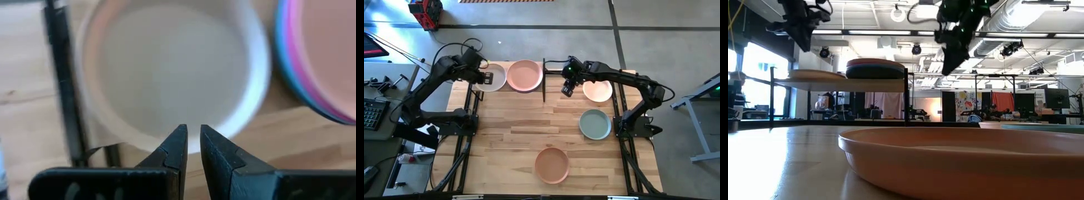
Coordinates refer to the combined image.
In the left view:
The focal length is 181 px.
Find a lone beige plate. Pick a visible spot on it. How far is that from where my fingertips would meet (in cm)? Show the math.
Where the fingertips would meet: pixel (195, 132), depth ≈ 11.0 cm
Lone beige plate: pixel (173, 72), depth ≈ 19.5 cm
Forward = object depth - fingertip depth = 19.5 - 11.0 = 8.5 cm
Right of the fingertips ≈ -1.6 cm
Down from the fingertips ≈ -5.0 cm
Straight-line distance = √(forward² + right² + down²) = √(8.5² + (-1.6)² + (-5.0)²) = 10.0 cm
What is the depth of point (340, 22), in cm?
19.1
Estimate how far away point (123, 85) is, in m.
0.189
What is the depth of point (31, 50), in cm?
31.4
